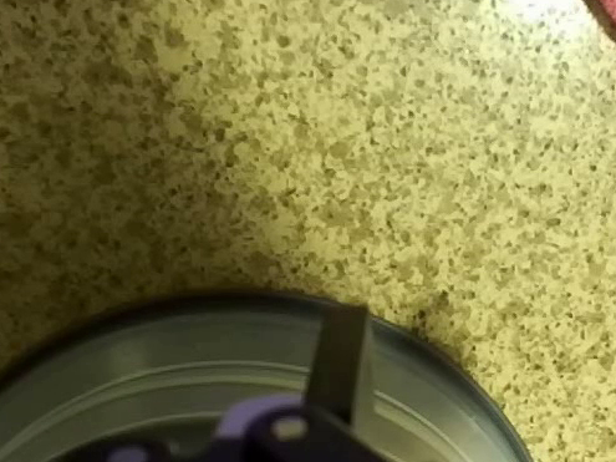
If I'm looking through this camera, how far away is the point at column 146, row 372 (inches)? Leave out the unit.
12.5

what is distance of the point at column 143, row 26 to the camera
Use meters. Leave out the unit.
0.343

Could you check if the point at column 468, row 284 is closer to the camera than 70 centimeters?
yes

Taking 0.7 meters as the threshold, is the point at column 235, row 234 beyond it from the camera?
no

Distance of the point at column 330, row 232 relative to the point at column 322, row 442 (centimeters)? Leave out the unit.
24.1

